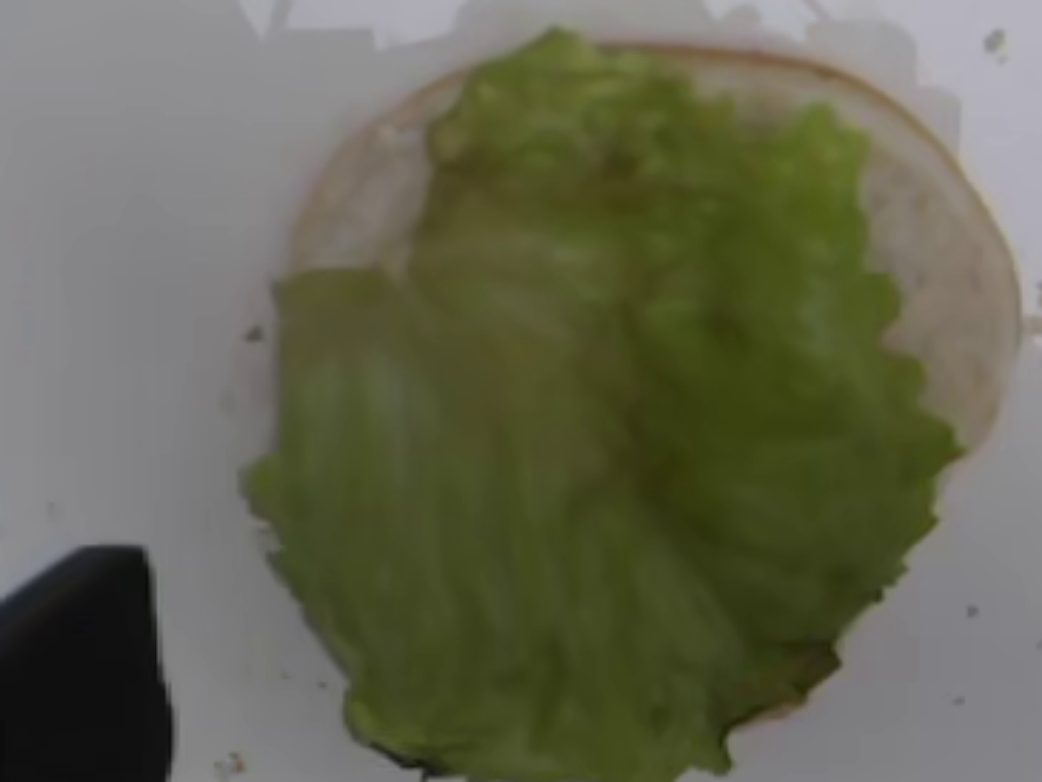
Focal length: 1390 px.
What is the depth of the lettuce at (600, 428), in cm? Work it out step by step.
Physical size ≈ 9.0 cm
Edge pixels: (345, 710), (863, 140)
Size in the image = √((863 − 345)² + (710 − 140)²) = 770 px
Depth = focal length × physical size / size in the image = 1390 × 9.0 / 770 = 16.2 cm
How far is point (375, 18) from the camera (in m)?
0.161
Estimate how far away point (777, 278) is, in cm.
14.8
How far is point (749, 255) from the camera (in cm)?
14.9
